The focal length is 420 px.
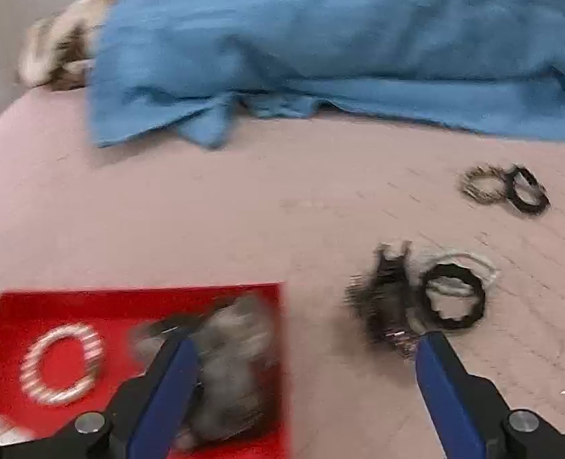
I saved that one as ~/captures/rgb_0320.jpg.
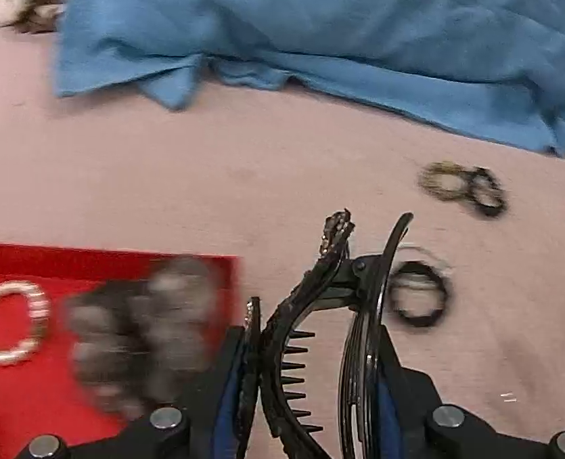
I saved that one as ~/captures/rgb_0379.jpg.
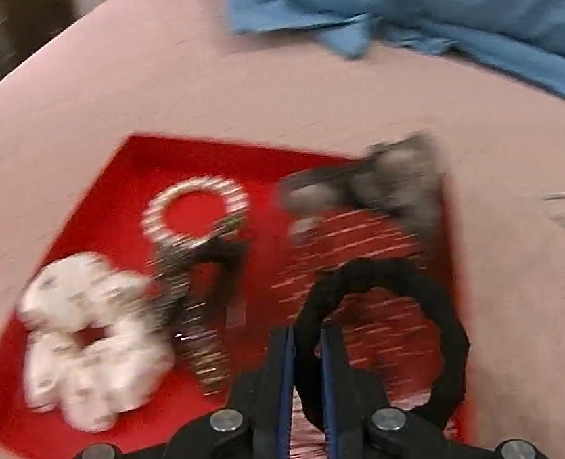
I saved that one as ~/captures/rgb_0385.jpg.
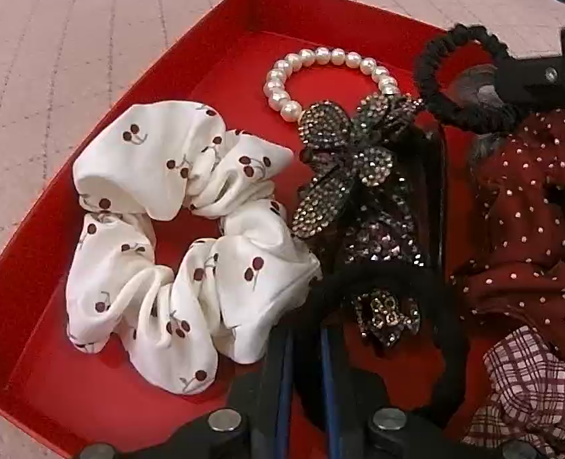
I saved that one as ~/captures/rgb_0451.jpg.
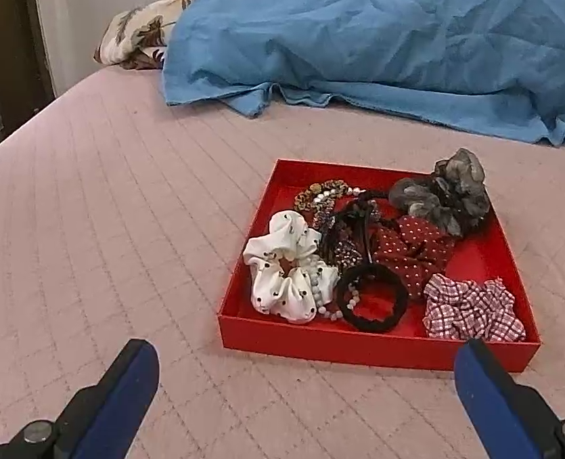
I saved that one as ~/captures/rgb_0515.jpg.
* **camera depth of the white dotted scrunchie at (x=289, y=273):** 0.329 meters.
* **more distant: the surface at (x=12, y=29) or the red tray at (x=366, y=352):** The surface at (x=12, y=29).
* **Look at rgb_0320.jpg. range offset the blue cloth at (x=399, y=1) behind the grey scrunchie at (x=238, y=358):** 0.229 meters.
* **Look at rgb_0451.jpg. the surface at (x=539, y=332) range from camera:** 0.108 meters.
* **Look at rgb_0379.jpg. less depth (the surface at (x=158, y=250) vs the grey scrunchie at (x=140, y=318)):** The grey scrunchie at (x=140, y=318).
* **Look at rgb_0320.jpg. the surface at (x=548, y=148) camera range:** 0.427 meters.
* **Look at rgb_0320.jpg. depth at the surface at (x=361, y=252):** 0.335 meters.
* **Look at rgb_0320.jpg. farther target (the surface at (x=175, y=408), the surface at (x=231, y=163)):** The surface at (x=231, y=163).
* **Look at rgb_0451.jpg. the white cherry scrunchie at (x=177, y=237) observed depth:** 0.151 meters.
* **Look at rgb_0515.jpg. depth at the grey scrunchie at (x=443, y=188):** 0.400 meters.
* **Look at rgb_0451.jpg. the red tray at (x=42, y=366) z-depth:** 0.119 meters.
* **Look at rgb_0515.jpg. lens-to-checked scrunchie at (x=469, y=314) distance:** 0.276 meters.
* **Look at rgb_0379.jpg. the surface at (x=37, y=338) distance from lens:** 0.235 meters.
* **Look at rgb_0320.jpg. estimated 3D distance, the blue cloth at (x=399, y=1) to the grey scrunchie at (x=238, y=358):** 0.443 meters.
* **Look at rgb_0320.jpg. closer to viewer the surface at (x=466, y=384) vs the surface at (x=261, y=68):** The surface at (x=466, y=384).
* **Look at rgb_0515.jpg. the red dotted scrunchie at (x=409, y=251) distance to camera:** 0.344 meters.
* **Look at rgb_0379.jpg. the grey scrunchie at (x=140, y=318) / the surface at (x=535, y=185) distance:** 0.441 meters.
